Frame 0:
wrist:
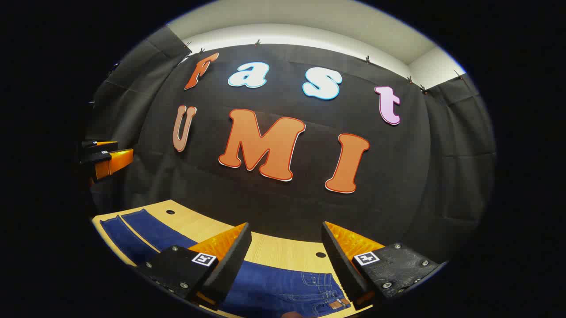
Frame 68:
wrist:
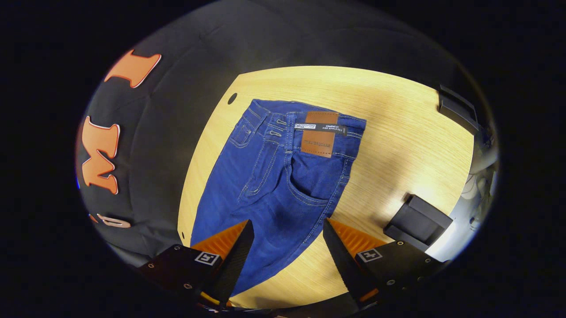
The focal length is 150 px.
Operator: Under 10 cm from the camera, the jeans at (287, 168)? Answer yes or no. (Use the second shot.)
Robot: no
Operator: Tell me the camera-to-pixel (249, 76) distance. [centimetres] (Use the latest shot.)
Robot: 43.2 cm
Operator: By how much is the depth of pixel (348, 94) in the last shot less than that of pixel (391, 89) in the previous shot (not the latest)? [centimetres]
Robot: 39.1 cm
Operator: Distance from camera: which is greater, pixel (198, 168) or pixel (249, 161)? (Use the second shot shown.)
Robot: pixel (198, 168)
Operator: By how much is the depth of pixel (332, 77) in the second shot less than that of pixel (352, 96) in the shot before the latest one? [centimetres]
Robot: 39.3 cm
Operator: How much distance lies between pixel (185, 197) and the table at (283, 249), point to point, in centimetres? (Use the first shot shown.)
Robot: 66.5 cm
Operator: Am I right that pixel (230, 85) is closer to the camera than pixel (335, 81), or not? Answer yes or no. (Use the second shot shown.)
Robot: no
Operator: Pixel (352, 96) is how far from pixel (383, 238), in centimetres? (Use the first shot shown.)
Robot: 101.6 cm
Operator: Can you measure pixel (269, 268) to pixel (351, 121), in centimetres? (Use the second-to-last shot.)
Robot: 82.6 cm
